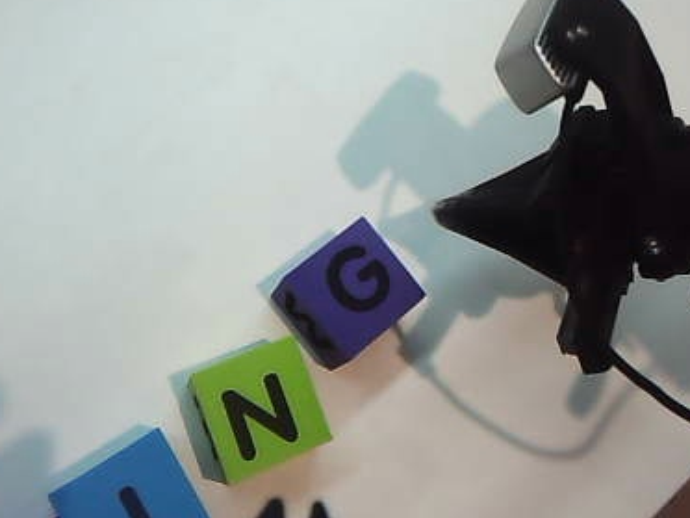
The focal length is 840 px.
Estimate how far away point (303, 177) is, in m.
0.463
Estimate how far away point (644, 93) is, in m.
0.322
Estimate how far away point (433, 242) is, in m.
0.469
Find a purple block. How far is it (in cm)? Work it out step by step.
Position in the image: (349, 292)
Endpoints: (313, 253), (379, 335)
Size in the image = √((379 - 313)² + (335 - 253)²) = 105 px
Physical size ≈ 5.0 cm
Depth = focal length · physical size / size in the image = 840 · 5.0 / 105 = 40.0 cm
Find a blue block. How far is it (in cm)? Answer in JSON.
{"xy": [130, 515], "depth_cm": 34.9}
